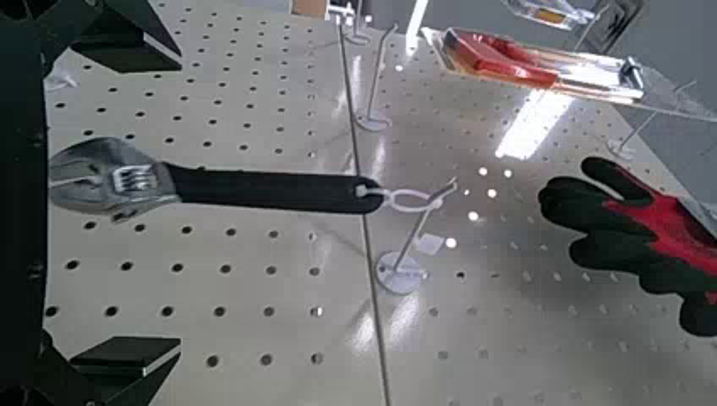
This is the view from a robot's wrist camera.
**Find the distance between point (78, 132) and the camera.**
278 millimeters

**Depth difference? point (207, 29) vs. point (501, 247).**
109 millimeters

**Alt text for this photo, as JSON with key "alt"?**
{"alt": "An adjustable wrench with a black handle hanging from a hook, with a black and red glove to the right"}

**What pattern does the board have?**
It has evenly spaced rows of small round holes.

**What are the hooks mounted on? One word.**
Pegboard

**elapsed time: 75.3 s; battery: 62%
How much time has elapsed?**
75.3 seconds

